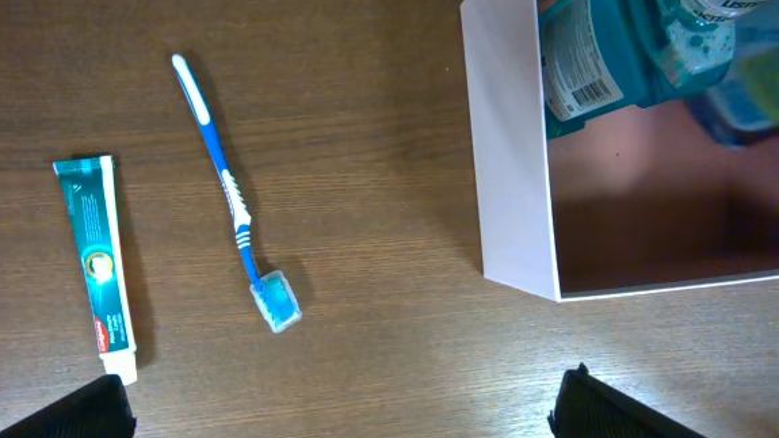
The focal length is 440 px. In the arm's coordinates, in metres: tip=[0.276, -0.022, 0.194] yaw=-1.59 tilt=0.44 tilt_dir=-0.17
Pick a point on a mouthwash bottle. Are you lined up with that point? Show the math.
Mouthwash bottle: pixel (636, 49)
Spot straight below the gripper: (323, 284)
Error right in the picture ≈ 0.134 m
Error up in the picture ≈ 0.117 m
Picture right, in the arm's axes = (cos(yaw), sin(yaw)) = (cos(-1.59), sin(-1.59)) = (-0.019, -1.000)
Picture up, in the arm's axes = (-sin(yaw), cos(yaw)) = (1.000, -0.019)
Move = error right * picture right + error up * picture up = 0.134 * (-0.019, -1.000) + 0.117 * (1.000, -0.019) = (0.114, -0.136) m
New position = tip + move = (0.276, -0.022) + (0.114, -0.136) = (0.390, -0.158) m
Length of the move = sqrt(0.114^2 + (-0.136)^2) = 0.177 m
Lined up (within 0.02 m)? 0.177 >= 0.02, so no
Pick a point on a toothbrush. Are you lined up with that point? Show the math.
Toothbrush: pixel (271, 292)
Spot straight below the gripper: (323, 284)
Error right in the picture ≈ -0.034 m
Error up in the picture ≈ -0.004 m
Picture right, in the arm's axes = (cos(yaw), sin(yaw)) = (cos(-1.59), sin(-1.59)) = (-0.019, -1.000)
Picture up, in the arm's axes = (-sin(yaw), cos(yaw)) = (1.000, -0.019)
Move = error right * picture right + error up * picture up = -0.034 * (-0.019, -1.000) + (-0.004) * (1.000, -0.019) = (-0.003, 0.034) m
New position = tip + move = (0.276, -0.022) + (-0.003, 0.034) = (0.273, 0.012) m
Length of the move = sqrt((-0.003)^2 + 0.034^2) = 0.034 m
Lined up (within 0.02 m)? 0.034 >= 0.02, so no
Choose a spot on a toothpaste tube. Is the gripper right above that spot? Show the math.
Toothpaste tube: pixel (84, 174)
Spot straight below the gripper: (323, 284)
Error right in the picture ≈ -0.151 m
Error up in the picture ≈ 0.071 m
Picture right, in the arm's axes = (cos(yaw), sin(yaw)) = (cos(-1.59), sin(-1.59)) = (-0.019, -1.000)
Picture up, in the arm's axes = (-sin(yaw), cos(yaw)) = (1.000, -0.019)
Move = error right * picture right + error up * picture up = -0.151 * (-0.019, -1.000) + 0.071 * (1.000, -0.019) = (0.074, 0.150) m
New position = tip + move = (0.276, -0.022) + (0.074, 0.150) = (0.350, 0.128) m
Length of the move = sqrt(0.074^2 + 0.150^2) = 0.167 m
Lined up (within 0.02 m)? 0.167 >= 0.02, so no
